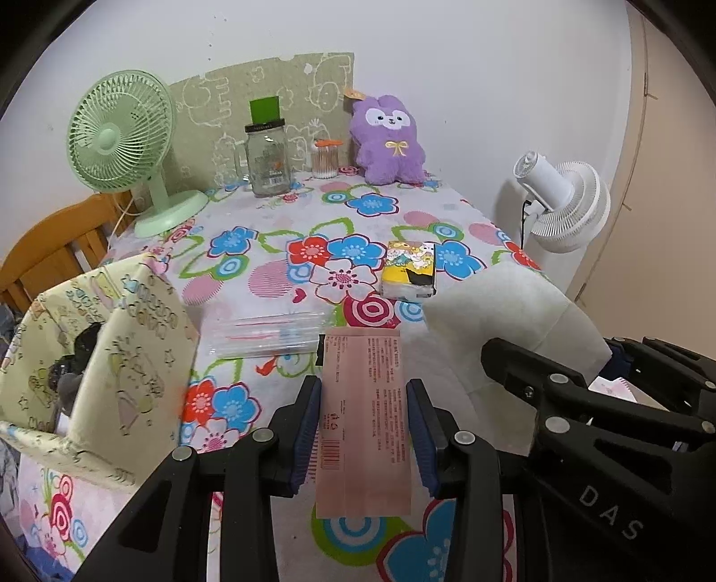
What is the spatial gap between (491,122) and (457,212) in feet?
1.368

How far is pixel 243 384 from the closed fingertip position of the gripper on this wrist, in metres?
0.113

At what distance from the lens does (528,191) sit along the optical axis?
569mm

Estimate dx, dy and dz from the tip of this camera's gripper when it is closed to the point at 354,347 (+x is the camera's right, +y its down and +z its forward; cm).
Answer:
(-0.3, -1.8, 0.2)

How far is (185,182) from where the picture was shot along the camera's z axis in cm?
49.5

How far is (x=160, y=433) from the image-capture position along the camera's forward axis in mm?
133

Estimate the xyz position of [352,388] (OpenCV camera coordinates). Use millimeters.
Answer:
(-4, 33, 119)

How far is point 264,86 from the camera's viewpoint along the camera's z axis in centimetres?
40.0

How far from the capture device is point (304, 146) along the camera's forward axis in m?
0.524

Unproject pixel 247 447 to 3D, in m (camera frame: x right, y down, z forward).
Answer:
(-0.033, 0.039, 0.070)

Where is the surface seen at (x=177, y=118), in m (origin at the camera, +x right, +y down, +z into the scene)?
(-0.396, -0.421, 0.383)

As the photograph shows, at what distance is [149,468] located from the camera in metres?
0.112

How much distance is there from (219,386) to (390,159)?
18.02 inches

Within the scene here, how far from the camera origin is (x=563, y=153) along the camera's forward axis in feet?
2.029

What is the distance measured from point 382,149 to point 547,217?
0.476m

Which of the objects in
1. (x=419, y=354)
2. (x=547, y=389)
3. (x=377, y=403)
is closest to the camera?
(x=547, y=389)

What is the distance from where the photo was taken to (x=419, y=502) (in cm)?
13.6

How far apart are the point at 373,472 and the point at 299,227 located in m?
0.333

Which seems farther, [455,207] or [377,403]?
[455,207]

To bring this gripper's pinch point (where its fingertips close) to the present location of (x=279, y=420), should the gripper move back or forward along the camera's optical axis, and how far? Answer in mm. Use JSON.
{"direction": "back", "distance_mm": 43}

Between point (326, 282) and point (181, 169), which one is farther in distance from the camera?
point (181, 169)

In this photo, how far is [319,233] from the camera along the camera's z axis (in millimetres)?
348

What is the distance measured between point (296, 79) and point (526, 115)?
620mm

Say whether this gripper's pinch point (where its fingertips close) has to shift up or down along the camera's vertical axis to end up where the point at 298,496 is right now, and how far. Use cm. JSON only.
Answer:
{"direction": "down", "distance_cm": 7.8}

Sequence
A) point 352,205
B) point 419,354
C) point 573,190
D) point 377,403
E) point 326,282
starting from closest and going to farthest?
point 377,403 → point 419,354 → point 326,282 → point 352,205 → point 573,190

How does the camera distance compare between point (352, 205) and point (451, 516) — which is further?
point (352, 205)

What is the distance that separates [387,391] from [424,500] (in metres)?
0.086
